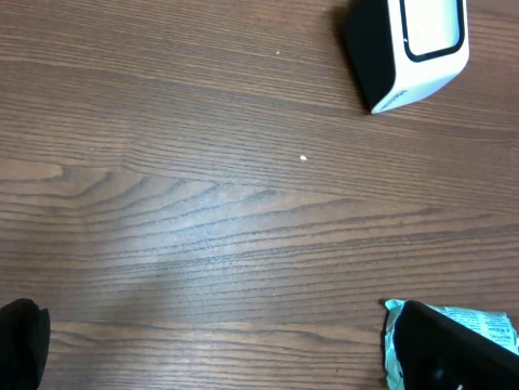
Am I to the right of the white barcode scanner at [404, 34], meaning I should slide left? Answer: No.
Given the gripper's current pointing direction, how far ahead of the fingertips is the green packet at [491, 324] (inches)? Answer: 6.6 inches.
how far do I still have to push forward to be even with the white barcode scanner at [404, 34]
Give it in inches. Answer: 10.4 inches.
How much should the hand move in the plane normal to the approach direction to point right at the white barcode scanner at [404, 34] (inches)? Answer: 6.7 inches right / 2.6 inches up.
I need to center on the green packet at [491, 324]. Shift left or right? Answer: Right.
